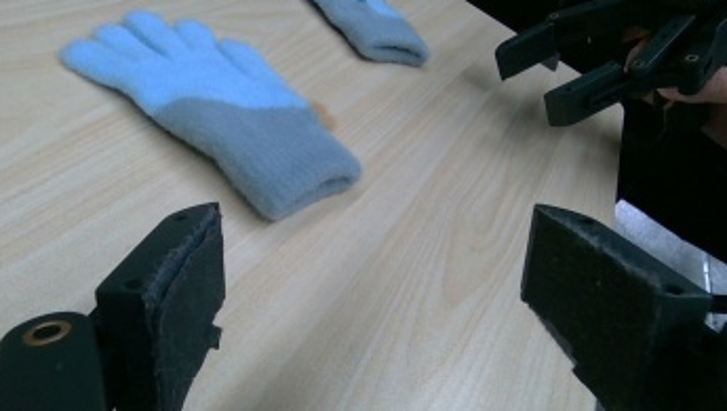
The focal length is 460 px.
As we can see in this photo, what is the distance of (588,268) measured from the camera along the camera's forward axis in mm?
81

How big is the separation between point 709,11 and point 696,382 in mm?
262

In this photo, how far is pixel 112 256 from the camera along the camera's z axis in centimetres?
14.1

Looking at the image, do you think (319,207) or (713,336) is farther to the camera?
(319,207)

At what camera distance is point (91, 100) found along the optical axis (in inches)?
7.08

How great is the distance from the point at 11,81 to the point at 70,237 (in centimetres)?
7.9

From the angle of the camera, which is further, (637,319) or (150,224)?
(150,224)

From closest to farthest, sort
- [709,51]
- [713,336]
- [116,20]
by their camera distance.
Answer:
[713,336]
[116,20]
[709,51]

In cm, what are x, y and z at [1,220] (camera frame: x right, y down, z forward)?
(-11.2, 0.5, 13.4)

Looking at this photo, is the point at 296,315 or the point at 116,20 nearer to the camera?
the point at 296,315

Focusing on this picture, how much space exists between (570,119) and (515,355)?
144mm

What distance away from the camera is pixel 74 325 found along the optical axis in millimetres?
62

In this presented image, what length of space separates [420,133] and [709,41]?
0.151 meters

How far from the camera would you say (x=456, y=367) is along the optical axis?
0.168 m

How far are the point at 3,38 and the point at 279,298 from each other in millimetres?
161

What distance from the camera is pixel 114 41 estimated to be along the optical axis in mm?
199

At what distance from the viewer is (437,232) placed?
8.37 inches

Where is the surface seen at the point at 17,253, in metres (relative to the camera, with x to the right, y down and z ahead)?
(-0.104, 0.015, 0.130)

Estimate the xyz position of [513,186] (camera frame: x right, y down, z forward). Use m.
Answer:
(0.084, -0.011, 0.265)

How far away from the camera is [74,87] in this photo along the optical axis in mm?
180

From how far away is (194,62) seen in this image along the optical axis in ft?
0.678

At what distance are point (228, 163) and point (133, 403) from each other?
116mm

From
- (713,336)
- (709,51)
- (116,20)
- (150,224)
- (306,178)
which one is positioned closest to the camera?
(713,336)
